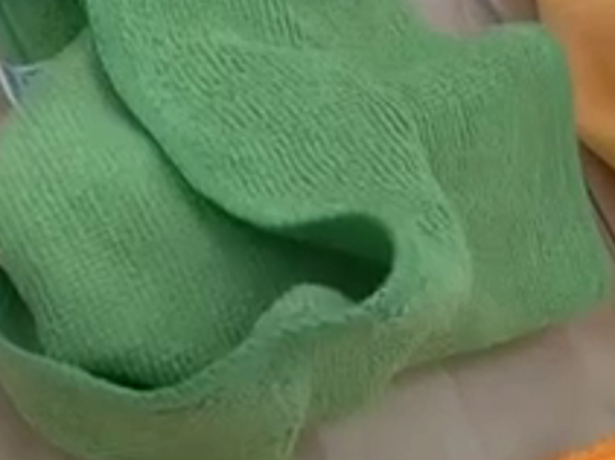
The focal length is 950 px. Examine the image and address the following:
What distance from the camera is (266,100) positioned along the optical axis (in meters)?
0.204

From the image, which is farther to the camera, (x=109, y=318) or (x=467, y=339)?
(x=467, y=339)

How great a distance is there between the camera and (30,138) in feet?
0.629

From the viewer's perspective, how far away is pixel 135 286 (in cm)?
18.3

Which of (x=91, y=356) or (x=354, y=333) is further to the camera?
(x=91, y=356)

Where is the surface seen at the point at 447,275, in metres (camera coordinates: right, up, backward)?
(0.025, -0.009, -0.177)

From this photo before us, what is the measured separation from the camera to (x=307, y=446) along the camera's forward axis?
0.225 metres

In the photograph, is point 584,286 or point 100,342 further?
point 584,286

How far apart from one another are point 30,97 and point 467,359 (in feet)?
0.443

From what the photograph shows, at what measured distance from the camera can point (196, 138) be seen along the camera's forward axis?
196 millimetres

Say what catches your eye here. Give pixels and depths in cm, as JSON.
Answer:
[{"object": "green towel", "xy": [222, 231], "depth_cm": 18.9}]

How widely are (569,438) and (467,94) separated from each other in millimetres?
101

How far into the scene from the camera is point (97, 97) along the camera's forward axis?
0.200 metres

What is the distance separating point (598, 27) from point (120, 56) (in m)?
0.180

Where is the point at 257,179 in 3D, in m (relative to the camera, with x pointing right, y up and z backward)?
(-0.010, 0.010, -0.192)

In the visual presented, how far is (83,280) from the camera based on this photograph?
18.0cm

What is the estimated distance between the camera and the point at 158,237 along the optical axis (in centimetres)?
18.6

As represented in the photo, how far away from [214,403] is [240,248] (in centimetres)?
4.2
